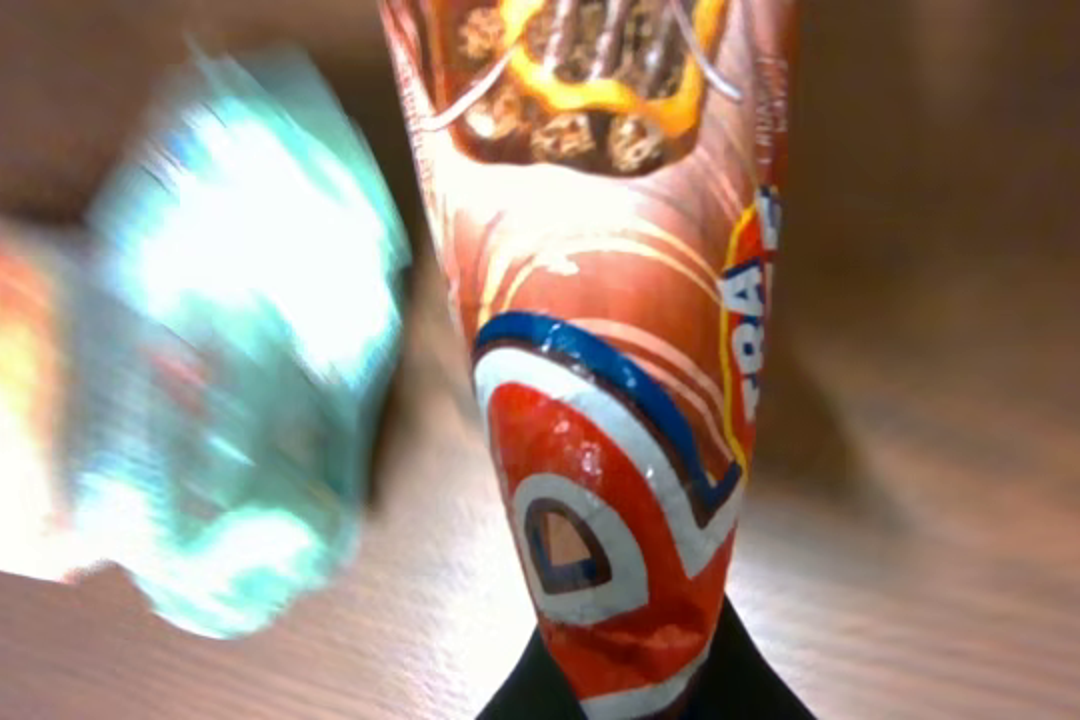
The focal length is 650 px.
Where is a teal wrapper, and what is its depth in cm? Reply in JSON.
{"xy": [239, 339], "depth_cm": 12.5}
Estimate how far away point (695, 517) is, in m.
0.06
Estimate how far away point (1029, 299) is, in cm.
12.8
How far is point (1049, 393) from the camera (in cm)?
12.9
